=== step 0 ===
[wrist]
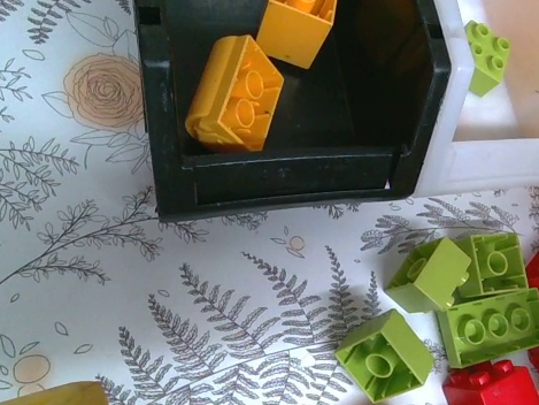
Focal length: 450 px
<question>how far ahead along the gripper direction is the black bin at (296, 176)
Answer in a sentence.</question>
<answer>Depth-wise, along the approach, the black bin at (296, 176) lies in front of the fingers by 0.117 meters.</answer>
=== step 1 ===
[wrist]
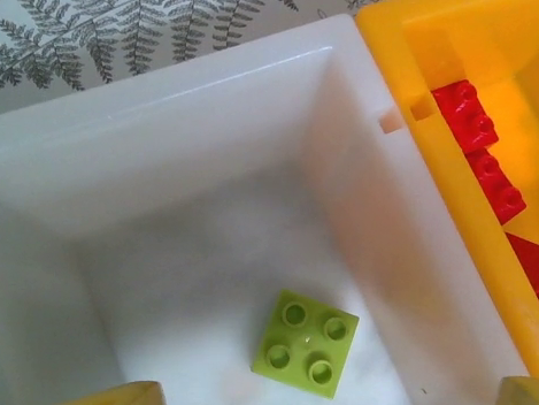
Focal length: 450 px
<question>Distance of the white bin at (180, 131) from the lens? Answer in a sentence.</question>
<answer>The range from the camera to the white bin at (180, 131) is 0.129 meters.</answer>
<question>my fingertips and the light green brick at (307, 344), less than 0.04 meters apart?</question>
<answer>No</answer>
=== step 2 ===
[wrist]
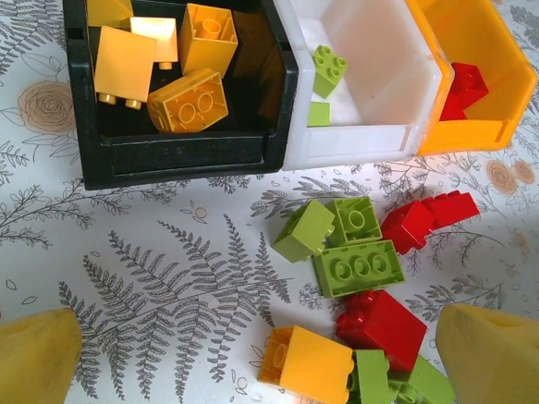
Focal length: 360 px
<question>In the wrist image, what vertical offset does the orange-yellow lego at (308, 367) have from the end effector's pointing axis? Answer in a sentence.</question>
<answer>In the gripper's frame, the orange-yellow lego at (308, 367) sits relative to its pointing line, up or down, at 0.094 meters down.</answer>
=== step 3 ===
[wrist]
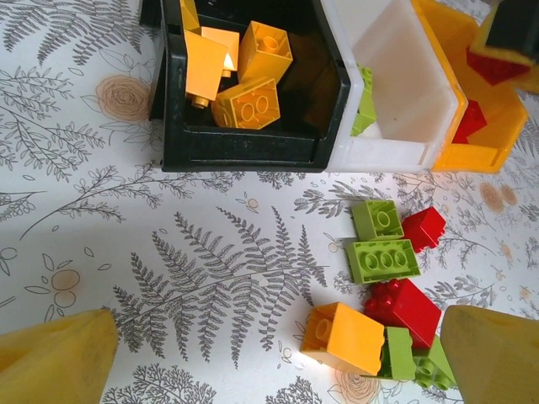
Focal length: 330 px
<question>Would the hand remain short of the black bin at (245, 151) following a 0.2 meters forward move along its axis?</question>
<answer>No</answer>
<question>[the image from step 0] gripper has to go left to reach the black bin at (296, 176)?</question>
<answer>Yes</answer>
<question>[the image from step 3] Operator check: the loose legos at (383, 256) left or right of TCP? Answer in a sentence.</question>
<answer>To center on the loose legos at (383, 256), the arm must translate right.</answer>
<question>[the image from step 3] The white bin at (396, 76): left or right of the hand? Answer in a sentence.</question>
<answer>To center on the white bin at (396, 76), the arm must translate right.</answer>
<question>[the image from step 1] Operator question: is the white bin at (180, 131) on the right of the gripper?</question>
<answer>No</answer>
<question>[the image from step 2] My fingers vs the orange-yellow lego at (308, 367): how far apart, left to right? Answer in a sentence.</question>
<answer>Compared with the fingertips, the orange-yellow lego at (308, 367) sits off to the side by 0.028 meters right.</answer>
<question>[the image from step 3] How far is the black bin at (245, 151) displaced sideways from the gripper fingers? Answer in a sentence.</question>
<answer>Relative to the jaws, the side-to-side position of the black bin at (245, 151) is 0.020 meters left.</answer>
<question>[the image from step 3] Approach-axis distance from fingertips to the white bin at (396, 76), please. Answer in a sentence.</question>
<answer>Measured along the approach axis, the fingertips are short of the white bin at (396, 76) by 0.278 meters.</answer>
